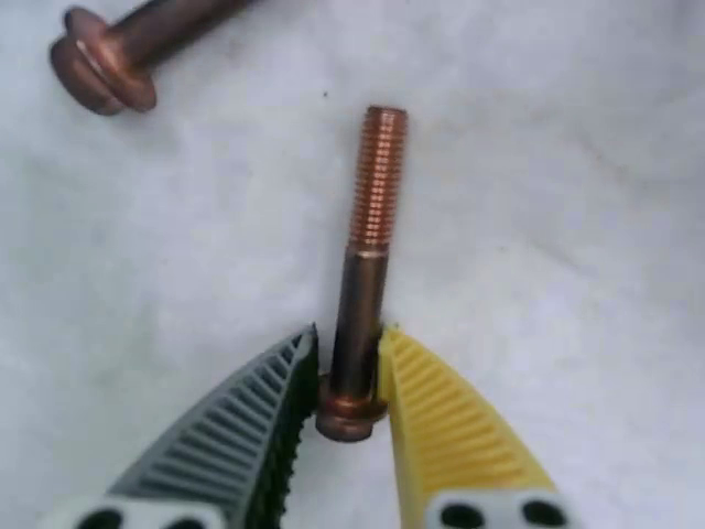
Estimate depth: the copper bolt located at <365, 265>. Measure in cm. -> About 10.5 cm from the camera.
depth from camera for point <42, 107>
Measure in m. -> Roughly 0.100 m.
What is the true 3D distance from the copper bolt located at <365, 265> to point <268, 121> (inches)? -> That's roughly 1.4 in.
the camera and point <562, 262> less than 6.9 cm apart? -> no
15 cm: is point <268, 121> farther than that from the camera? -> no
